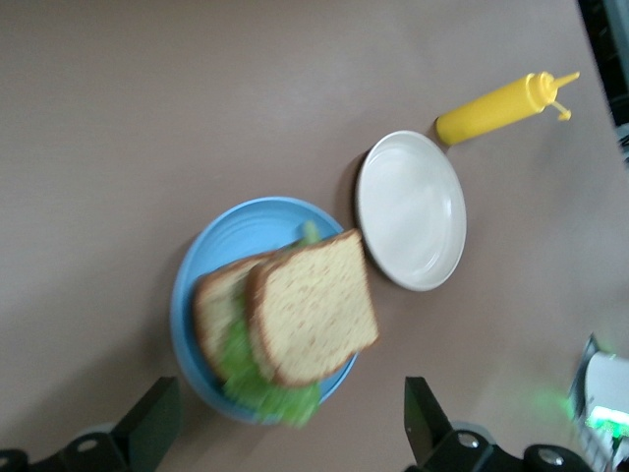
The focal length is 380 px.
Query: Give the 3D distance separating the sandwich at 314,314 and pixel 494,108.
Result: 373 millimeters.
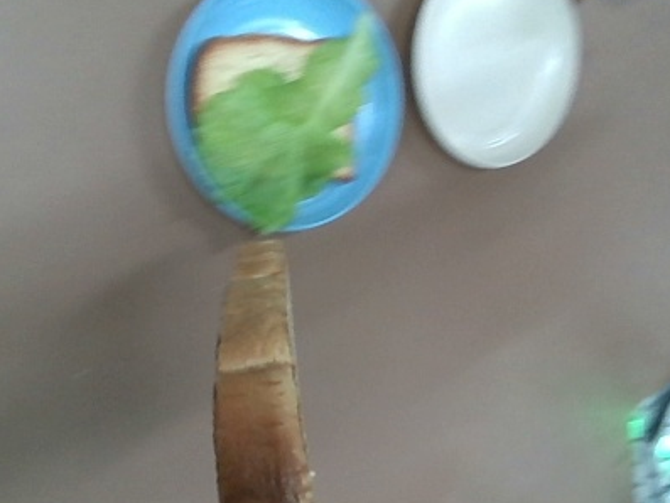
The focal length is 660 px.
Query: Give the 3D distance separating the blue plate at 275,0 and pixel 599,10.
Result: 368 millimeters.
